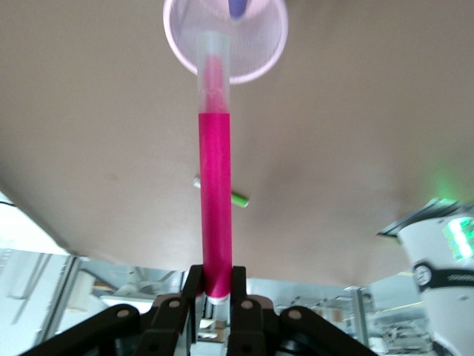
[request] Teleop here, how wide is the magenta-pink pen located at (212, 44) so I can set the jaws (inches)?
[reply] 0.6 inches
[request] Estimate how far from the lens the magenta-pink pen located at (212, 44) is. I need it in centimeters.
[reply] 12.8 centimeters
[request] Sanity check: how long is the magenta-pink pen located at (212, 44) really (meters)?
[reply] 0.131 meters
